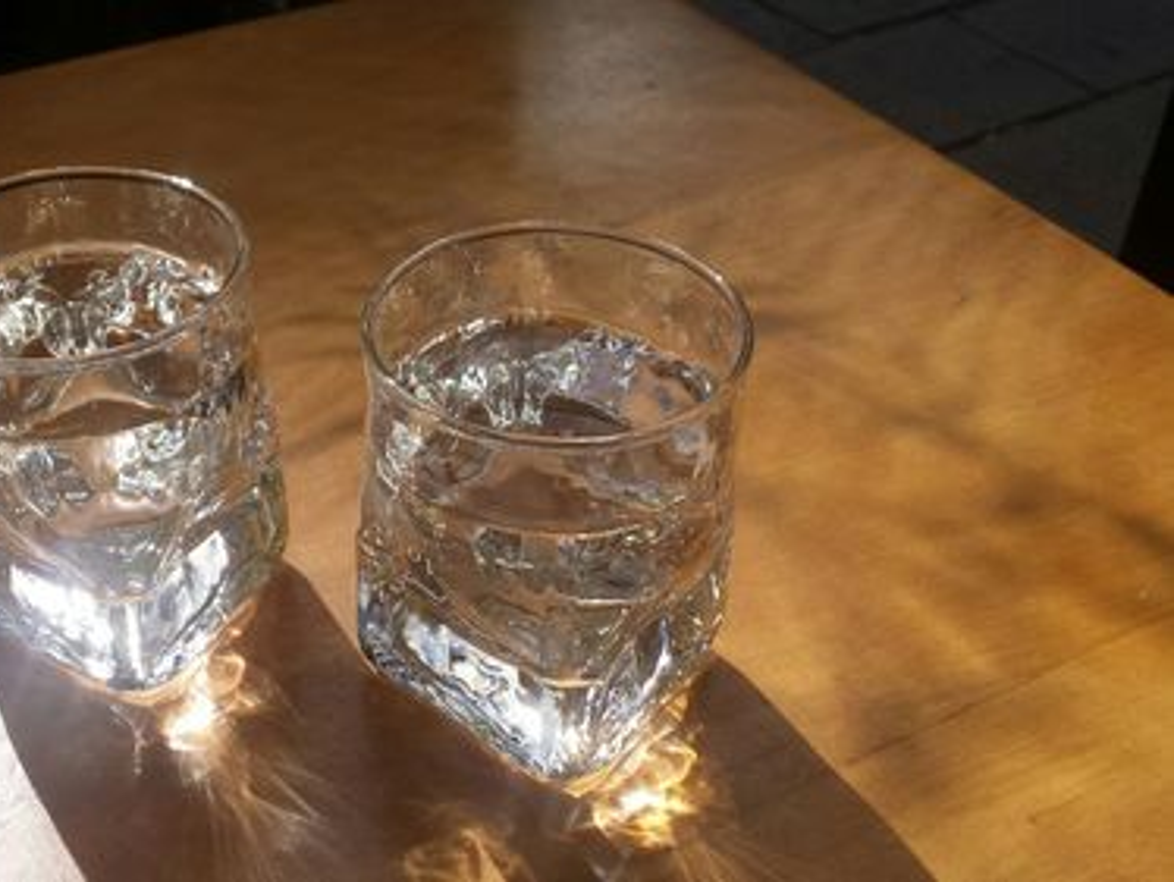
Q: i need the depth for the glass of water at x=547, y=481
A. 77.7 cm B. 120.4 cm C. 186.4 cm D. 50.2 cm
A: D
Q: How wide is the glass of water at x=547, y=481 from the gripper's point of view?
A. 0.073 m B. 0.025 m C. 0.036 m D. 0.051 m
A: A
